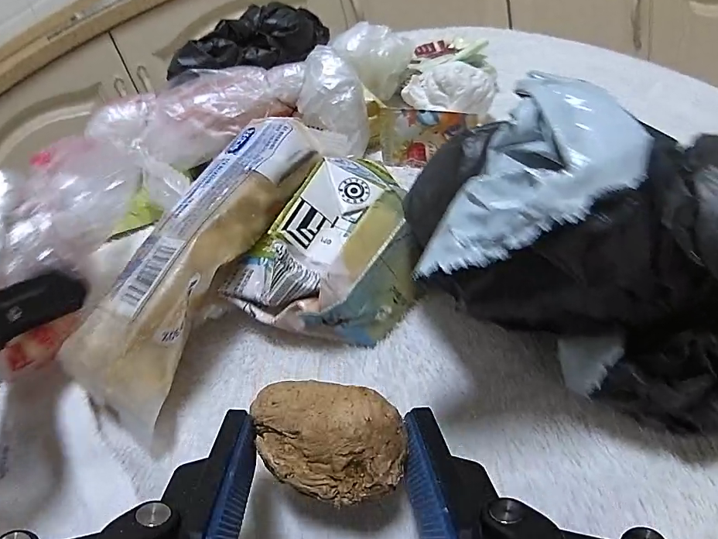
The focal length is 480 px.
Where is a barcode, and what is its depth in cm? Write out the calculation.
Location: (152, 270)
Edge pixels: (119, 308), (168, 238)
Size in pixels = sqrt((168 - 119)^2 + (308 - 238)^2) = 85 px
Physical size ≈ 3.0 cm
Depth = focal length * physical size / size in pixels = 480 * 3.0 / 85 = 16.9 cm
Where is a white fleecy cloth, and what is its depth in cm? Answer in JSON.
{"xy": [606, 488], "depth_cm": 10.6}
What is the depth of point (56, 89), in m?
0.690
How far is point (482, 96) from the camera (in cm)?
22.1
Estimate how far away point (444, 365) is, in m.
0.149
